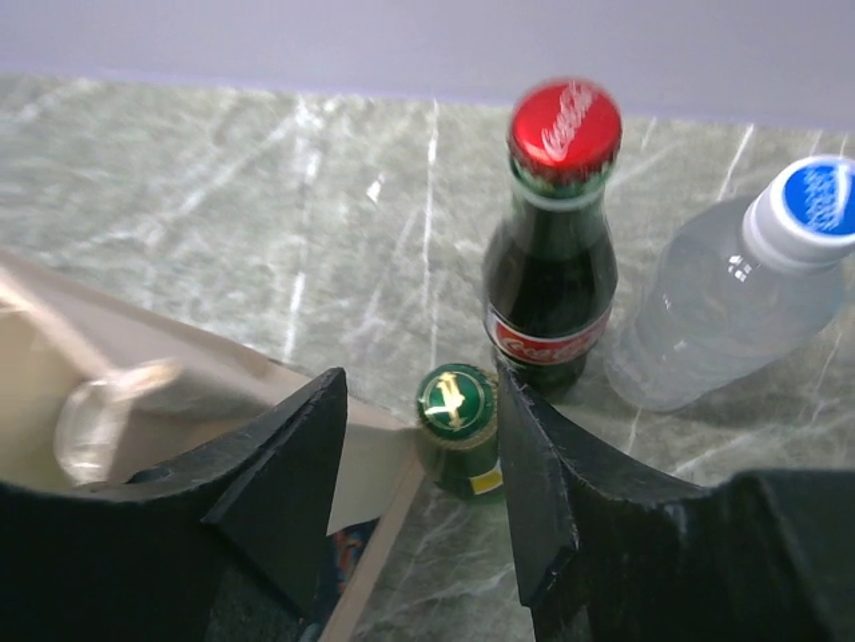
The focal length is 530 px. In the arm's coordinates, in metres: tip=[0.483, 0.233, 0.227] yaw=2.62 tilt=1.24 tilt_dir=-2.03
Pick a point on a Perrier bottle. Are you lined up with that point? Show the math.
Perrier bottle: pixel (456, 400)
Spot straight below the gripper: (432, 398)
Gap right in the image ~ 0.008 m
Gap up in the image ~ -0.001 m
Image right, in the arm's axes = (cos(yaw), sin(yaw)) = (cos(2.62), sin(2.62)) = (-0.867, 0.498)
Image up, in the arm's axes = (-sin(yaw), cos(yaw)) = (-0.498, -0.867)
Move = gap right * image right + gap up * image up = 0.008 * (-0.867, 0.498) + (-0.001) * (-0.498, -0.867) = (-0.006, 0.005) m
New position = tip + move = (0.483, 0.233) + (-0.006, 0.005) = (0.477, 0.238) m
Length of the move = sqrt((-0.006)**2 + 0.005**2) = 0.008 m
Lined up (within 0.02 m)? 0.008 < 0.02, so yes
